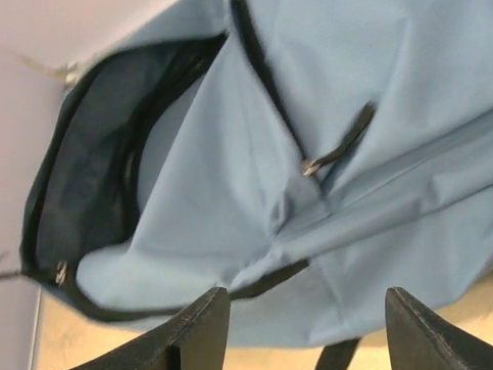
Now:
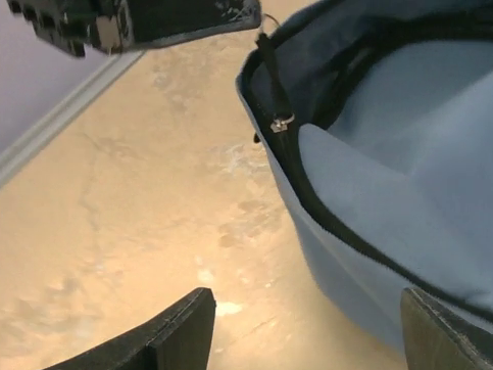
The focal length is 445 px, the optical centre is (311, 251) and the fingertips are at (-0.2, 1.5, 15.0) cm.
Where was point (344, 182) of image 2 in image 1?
[106, 281]
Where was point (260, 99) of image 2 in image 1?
[45, 270]
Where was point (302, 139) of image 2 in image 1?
[80, 272]
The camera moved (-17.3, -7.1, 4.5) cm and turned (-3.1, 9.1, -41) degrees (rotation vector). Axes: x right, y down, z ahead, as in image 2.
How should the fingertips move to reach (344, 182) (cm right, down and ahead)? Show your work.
Same point in image 1: (106, 281)
Lens distortion: small
Corrected for the turn = (106, 281) rotated by (3.1, -9.1, 41) degrees = (60, 79)
Parallax in x = 60 - 344 = -284 px
Pixels from centre = 60 - 311 = -251 px
Depth = (focal length · move right - pixels from centre · move ahead) / parallax = (445 · (-17.3) - (-251) · 4.5) / (-284) = (-7698.5 - (-1129.5)) / (-284) = -6569 / (-284) = 23.1 cm
Right of the camera = (x - centre x) · depth / focal length = (344 - 311) · 23.1 / 445 = 1.7 cm
Down from the camera = (y - centre y) · depth / focal length = (182 - 251) · 23.1 / 445 = -3.6 cm
Offset = (right, down, depth) - fingertips = (1.7, -3.6, 23.1) - (-0.2, 1.5, 15.0) = (1.9, -5.1, 8.1) cm
Is that point where the fingertips would close? no
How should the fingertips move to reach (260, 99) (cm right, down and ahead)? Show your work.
Same point in image 1: (45, 270)
Lens distortion: small
Corrected for the turn = (45, 270) rotated by (3.1, -9.1, 41) degrees = (11, 21)
Parallax in x = 11 - 260 = -249 px
Pixels from centre = 11 - 311 = -300 px
Depth = (focal length · move right - pixels from centre · move ahead) / parallax = (445 · (-17.3) - (-300) · 4.5) / (-249) = (-7698.5 - (-1350)) / (-249) = -6348.5 / (-249) = 25.5 cm
Right of the camera = (x - centre x) · depth / focal length = (260 - 311) · 25.5 / 445 = -2.9 cm
Down from the camera = (y - centre y) · depth / focal length = (99 - 251) · 25.5 / 445 = -8.7 cm
Offset = (right, down, depth) - fingertips = (-2.9, -8.7, 25.5) - (-0.2, 1.5, 15.0) = (-2.7, -10.2, 10.5) cm
Is that point where the fingertips would close? no
